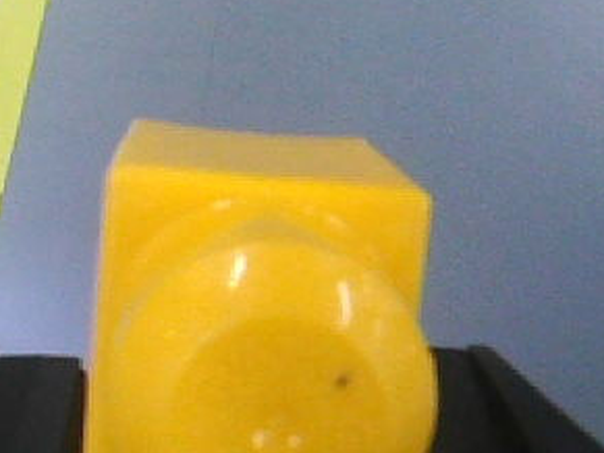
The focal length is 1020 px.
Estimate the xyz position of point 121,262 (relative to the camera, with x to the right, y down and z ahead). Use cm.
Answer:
(-2.0, 0.4, 11.6)

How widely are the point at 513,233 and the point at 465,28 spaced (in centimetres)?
23.3

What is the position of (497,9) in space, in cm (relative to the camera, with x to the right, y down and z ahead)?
(21.6, -24.2, 115.3)

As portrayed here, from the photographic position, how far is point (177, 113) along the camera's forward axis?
114.6 cm

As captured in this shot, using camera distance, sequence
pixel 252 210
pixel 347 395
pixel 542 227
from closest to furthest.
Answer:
pixel 347 395 < pixel 252 210 < pixel 542 227

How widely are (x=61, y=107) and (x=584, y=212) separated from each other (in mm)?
585

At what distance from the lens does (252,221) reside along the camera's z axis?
11.1 centimetres

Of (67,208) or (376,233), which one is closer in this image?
(376,233)

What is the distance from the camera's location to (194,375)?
0.317 feet

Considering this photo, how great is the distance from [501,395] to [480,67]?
1.07 metres

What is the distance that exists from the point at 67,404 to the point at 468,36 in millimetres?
1093

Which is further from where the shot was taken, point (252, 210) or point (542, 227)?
point (542, 227)

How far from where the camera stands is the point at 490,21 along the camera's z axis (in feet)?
3.78

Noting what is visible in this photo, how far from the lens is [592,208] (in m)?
1.13

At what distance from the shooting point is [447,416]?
0.11m

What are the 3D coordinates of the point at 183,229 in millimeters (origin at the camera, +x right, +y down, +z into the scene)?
(-13, 0, 116)

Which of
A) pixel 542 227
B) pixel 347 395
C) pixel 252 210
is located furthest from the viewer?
pixel 542 227

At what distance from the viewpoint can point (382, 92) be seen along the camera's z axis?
3.769 ft

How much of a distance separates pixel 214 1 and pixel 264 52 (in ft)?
0.27

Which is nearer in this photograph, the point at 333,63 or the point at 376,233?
the point at 376,233

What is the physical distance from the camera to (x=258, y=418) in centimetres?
9.5

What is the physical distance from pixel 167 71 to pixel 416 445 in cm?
108.6

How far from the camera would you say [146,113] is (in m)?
1.15
